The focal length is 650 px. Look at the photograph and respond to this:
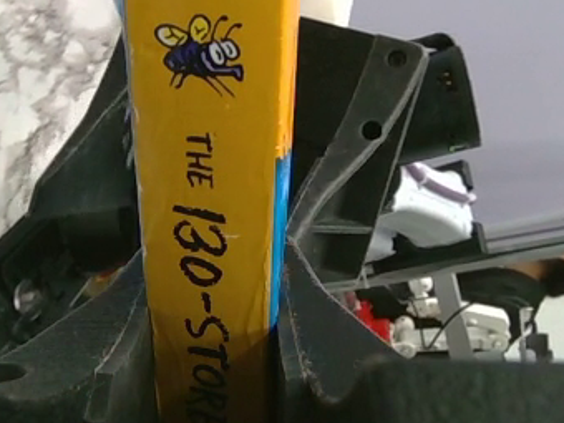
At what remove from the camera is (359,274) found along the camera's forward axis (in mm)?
270

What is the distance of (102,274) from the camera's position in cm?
55.0

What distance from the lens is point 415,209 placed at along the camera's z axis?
50.9 centimetres

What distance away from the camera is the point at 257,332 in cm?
9.9

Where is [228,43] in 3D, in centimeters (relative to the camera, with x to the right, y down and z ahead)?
(-0.7, -2.0, 7.8)

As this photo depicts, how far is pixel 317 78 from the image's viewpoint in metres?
0.27

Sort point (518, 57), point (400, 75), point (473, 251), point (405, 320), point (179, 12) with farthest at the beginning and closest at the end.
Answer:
1. point (405, 320)
2. point (518, 57)
3. point (473, 251)
4. point (400, 75)
5. point (179, 12)

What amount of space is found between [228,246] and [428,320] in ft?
4.91

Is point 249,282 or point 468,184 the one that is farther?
point 468,184

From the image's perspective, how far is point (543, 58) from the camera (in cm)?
71.0

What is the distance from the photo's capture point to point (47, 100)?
56.3 cm

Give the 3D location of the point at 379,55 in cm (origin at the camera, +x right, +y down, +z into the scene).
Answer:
(3.9, -6.3, 26.1)

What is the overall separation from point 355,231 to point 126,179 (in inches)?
3.90

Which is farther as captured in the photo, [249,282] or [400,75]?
[400,75]

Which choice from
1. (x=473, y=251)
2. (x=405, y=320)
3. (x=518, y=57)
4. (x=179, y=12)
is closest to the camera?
(x=179, y=12)

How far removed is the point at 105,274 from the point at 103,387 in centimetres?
49.5

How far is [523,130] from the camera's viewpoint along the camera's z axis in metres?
0.76

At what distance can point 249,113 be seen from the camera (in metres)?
0.08

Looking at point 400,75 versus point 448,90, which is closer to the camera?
point 400,75

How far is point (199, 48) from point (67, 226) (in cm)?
47.9

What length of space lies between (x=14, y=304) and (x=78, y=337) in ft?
1.39

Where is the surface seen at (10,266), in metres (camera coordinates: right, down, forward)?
(-0.200, 0.040, 0.472)
